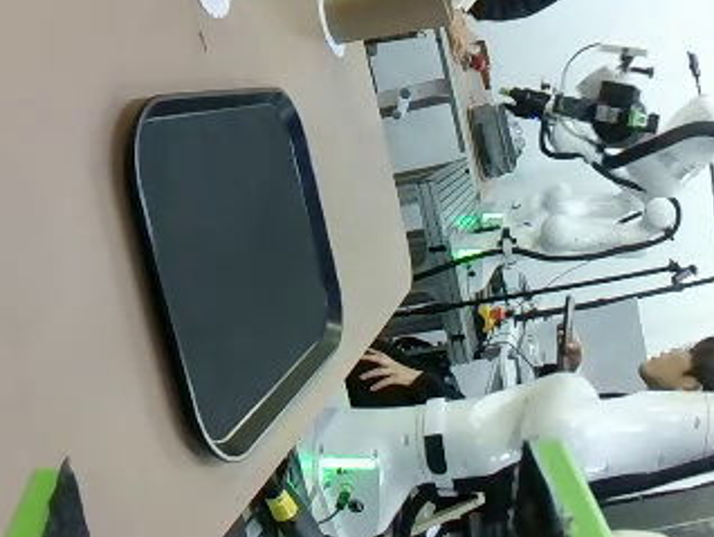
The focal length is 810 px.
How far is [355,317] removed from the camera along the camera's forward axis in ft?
3.060

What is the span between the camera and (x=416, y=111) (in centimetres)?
307.8

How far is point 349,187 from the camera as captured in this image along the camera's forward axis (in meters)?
0.993

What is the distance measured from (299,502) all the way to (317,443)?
0.563ft

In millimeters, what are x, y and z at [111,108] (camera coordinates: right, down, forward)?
(-157, -101, 497)

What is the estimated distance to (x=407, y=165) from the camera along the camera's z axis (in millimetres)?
3144

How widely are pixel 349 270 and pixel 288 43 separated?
267 mm

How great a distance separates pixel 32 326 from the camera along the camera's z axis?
39.7 cm

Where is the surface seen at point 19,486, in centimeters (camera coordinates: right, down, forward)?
(-16.3, 11.0, 36.6)

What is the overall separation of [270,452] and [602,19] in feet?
10.073

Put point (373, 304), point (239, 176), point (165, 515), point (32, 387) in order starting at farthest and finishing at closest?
point (373, 304) > point (239, 176) > point (165, 515) > point (32, 387)

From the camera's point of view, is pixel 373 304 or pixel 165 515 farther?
pixel 373 304

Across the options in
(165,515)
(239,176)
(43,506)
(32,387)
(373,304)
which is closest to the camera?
(43,506)

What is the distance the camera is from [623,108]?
1128 millimetres

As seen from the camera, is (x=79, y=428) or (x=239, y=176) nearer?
(x=79, y=428)

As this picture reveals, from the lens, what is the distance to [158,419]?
0.501 meters

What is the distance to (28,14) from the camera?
422 millimetres

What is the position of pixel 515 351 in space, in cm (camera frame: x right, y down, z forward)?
(56.1, 29.9, 284.5)

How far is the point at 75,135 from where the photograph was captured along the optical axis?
17.92 inches

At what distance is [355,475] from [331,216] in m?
0.390

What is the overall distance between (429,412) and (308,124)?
17.74 inches

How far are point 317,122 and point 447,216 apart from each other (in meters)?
2.047

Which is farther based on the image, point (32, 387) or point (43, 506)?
point (32, 387)
